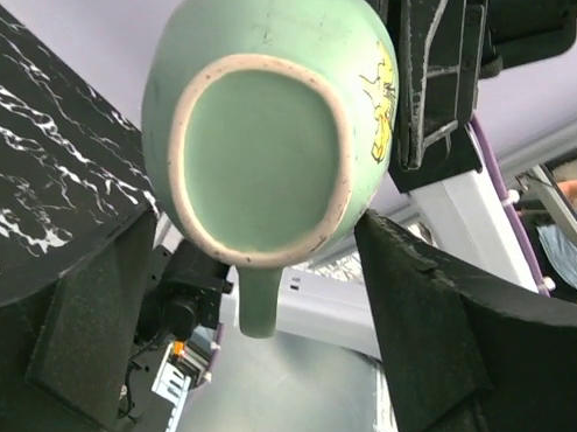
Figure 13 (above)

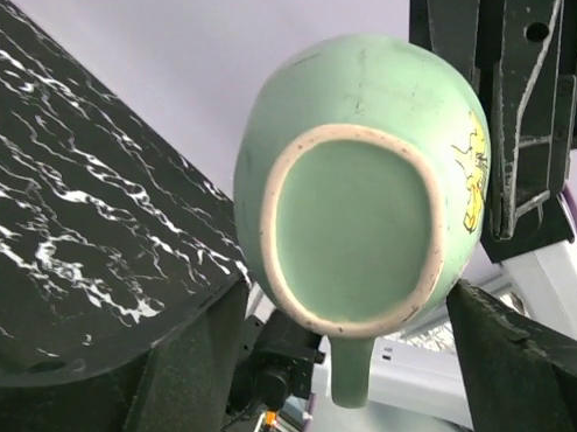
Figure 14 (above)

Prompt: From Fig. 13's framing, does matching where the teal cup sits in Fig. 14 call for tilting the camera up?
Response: Yes

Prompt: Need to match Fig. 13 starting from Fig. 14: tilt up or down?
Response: Down

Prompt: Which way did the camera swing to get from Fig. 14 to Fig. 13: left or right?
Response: Right

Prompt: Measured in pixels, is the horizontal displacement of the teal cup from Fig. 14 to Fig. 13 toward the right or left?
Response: Left

